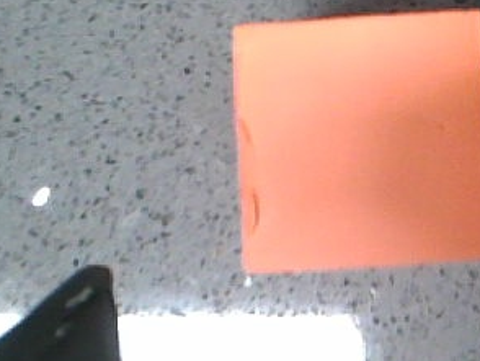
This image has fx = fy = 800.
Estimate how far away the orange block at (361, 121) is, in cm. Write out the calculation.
Real size ≈ 6.0 cm
Endpoints: (356, 17), (369, 265)
Size in pixels = √((369 - 356)² + (265 - 17)²) = 248 px
Depth = focal length × real size / size in pixels = 800 × 6.0 / 248 = 19.4 cm
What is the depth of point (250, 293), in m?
0.253
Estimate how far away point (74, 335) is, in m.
0.092
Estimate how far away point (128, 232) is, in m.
0.256
